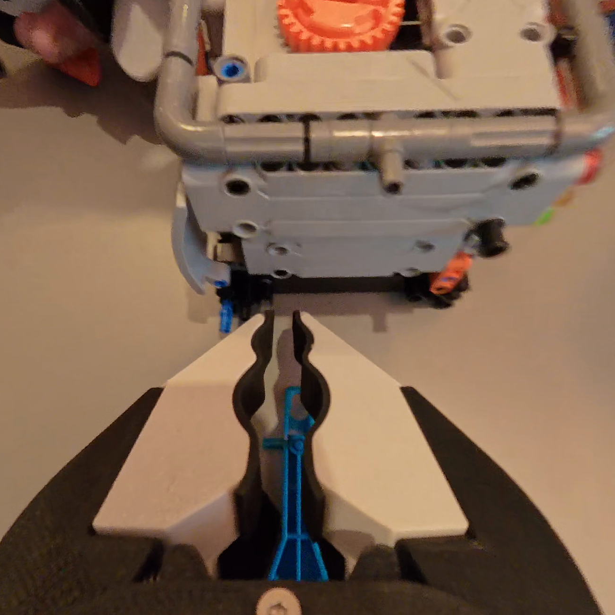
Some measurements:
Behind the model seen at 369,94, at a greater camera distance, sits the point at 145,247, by 10.4 cm.
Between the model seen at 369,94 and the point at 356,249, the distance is 4.7 cm.
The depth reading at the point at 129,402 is 15.9 cm.
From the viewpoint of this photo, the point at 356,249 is 12.5 cm away.
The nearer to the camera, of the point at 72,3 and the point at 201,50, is the point at 201,50.
